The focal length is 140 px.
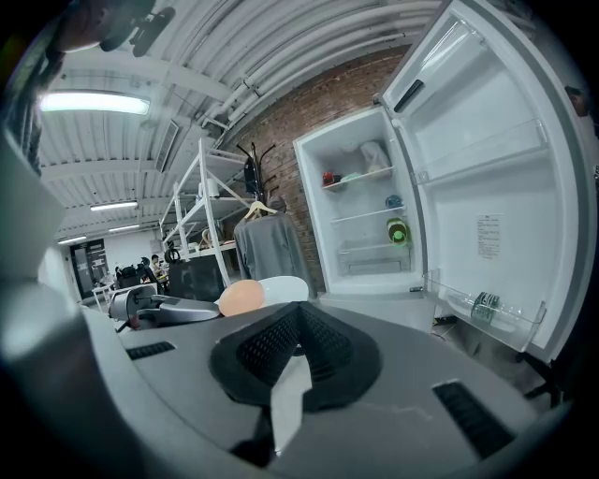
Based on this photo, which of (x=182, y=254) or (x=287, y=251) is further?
(x=182, y=254)

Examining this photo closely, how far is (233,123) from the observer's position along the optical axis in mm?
1409

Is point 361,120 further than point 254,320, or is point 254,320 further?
point 361,120

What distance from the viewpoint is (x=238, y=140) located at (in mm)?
1671

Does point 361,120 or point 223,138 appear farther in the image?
point 223,138

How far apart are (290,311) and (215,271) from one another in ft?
3.891

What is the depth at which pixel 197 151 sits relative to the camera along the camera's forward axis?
5.667 feet

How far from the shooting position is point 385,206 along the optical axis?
2.831 ft

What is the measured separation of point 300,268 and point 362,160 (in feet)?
2.632

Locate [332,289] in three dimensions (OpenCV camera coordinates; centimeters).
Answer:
(16.4, 27.3, 68.9)

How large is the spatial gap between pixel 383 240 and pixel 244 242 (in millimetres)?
972

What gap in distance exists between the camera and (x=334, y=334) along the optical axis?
0.068 meters

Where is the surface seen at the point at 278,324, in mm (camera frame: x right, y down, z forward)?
(-14, 55, 80)

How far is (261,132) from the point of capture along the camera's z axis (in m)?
1.445

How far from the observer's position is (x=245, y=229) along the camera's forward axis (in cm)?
97.1

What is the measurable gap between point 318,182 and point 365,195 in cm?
38.8

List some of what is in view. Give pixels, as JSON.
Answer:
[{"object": "egg", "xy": [241, 298]}]

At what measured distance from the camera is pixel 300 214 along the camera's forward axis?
1.360m
